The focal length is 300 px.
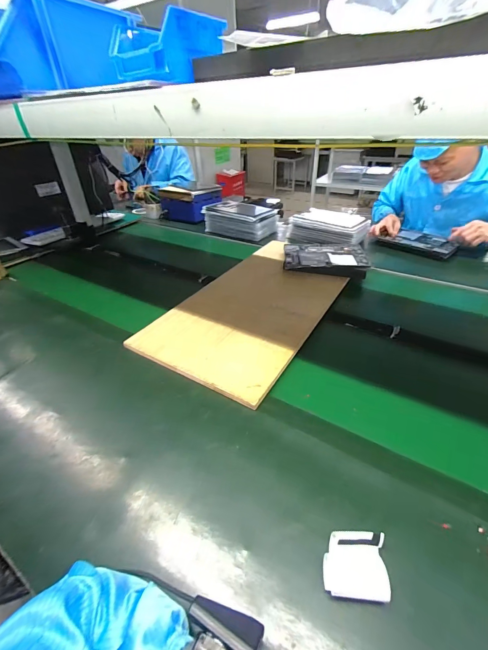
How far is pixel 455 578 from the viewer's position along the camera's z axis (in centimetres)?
34.1

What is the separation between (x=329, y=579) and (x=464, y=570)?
0.530 feet

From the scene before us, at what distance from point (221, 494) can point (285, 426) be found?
0.482 feet

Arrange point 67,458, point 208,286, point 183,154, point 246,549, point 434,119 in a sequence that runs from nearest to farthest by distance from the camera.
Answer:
1. point 434,119
2. point 246,549
3. point 67,458
4. point 208,286
5. point 183,154

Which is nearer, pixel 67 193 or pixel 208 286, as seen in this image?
pixel 208 286

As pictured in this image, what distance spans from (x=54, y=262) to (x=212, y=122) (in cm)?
104.6

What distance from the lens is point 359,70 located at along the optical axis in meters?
0.255

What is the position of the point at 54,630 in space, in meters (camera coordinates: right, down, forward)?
(-0.160, 0.257, 0.249)

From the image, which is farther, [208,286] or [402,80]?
[208,286]

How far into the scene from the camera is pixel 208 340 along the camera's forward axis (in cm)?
66.4

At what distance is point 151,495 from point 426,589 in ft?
1.176

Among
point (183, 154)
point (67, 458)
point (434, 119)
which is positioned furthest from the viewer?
point (183, 154)

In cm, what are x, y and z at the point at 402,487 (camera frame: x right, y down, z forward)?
(22.3, 22.8, 41.6)

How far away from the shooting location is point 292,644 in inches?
12.12

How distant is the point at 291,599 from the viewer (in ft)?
1.105

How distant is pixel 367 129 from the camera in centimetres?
26.2

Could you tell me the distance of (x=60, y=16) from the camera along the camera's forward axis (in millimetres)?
509

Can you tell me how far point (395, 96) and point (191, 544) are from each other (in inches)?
20.82

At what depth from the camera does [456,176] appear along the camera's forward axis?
1.034 meters

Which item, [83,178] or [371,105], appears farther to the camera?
[83,178]

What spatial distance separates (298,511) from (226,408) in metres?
0.199

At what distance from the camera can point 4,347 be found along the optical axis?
0.835 m

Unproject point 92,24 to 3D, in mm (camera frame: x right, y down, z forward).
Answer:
(-289, -573, 564)
